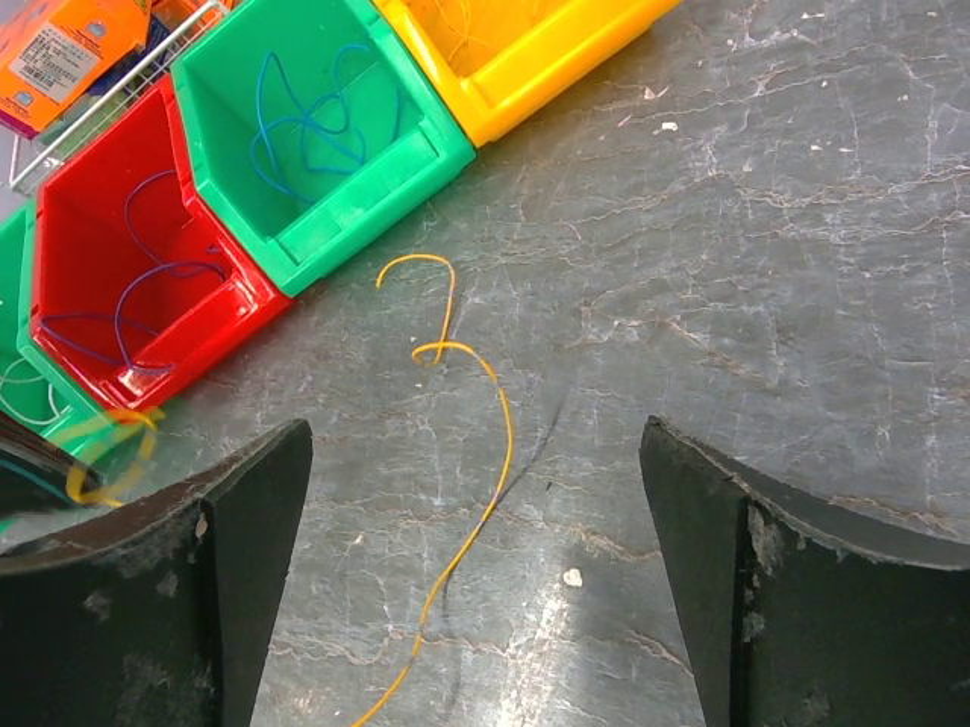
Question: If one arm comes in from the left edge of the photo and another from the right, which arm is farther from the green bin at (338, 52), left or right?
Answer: Right

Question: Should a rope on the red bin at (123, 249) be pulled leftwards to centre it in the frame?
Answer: No

